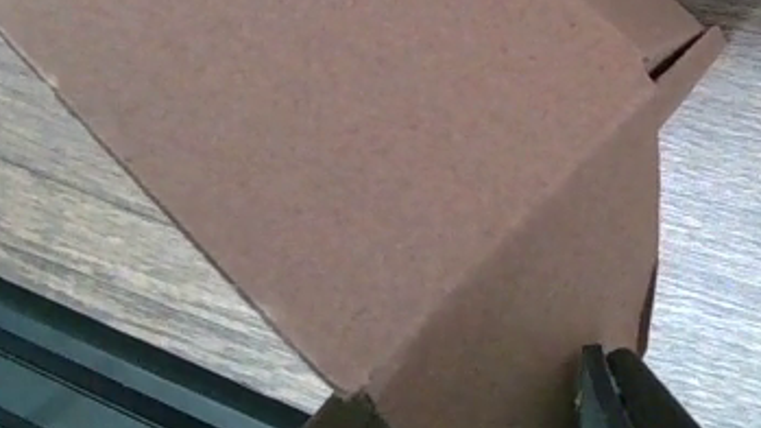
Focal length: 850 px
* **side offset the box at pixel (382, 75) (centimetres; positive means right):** -1.4
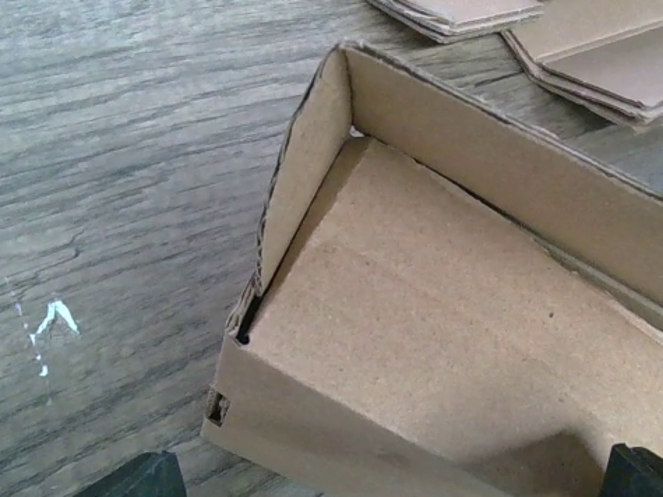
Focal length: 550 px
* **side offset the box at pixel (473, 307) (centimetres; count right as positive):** 1.5
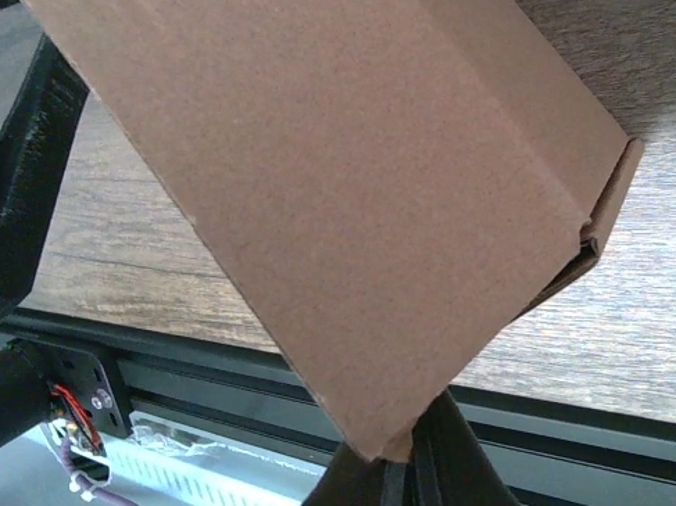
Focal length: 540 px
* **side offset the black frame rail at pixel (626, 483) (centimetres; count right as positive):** 8.3
